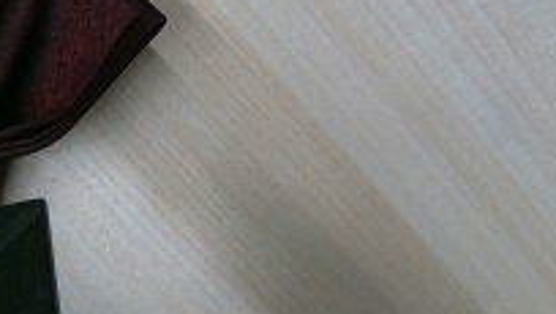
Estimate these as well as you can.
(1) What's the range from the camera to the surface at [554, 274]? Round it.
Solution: 16 cm.
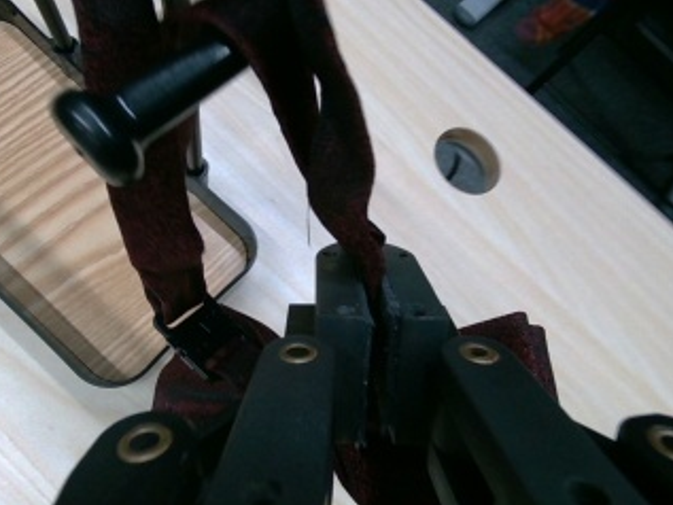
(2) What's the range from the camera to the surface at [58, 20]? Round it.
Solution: 21 cm.
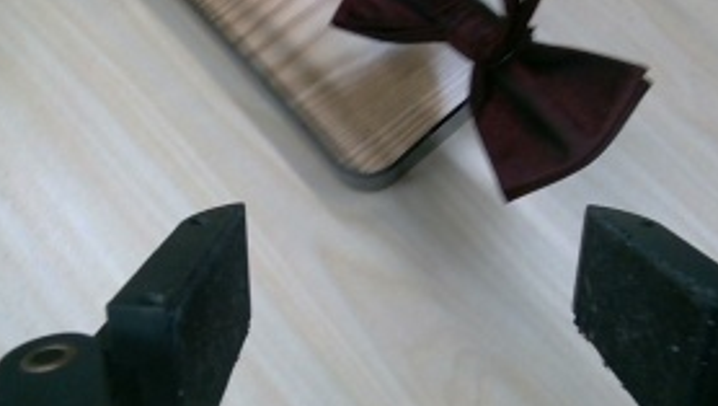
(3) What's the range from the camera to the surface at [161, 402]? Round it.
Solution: 7 cm.
